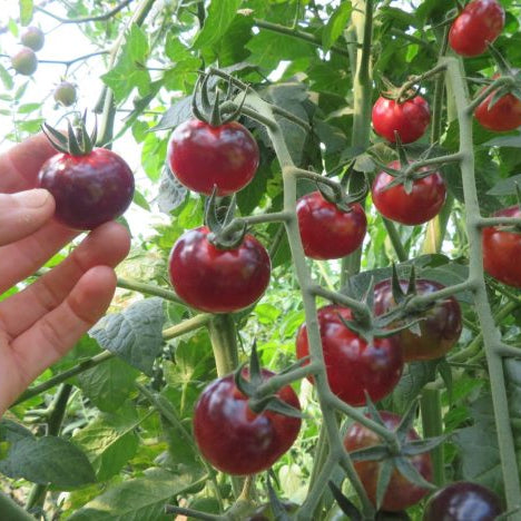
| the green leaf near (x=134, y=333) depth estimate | 431 mm |
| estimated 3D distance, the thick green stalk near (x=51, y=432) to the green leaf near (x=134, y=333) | 153 mm |
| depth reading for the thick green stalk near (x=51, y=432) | 558 mm |
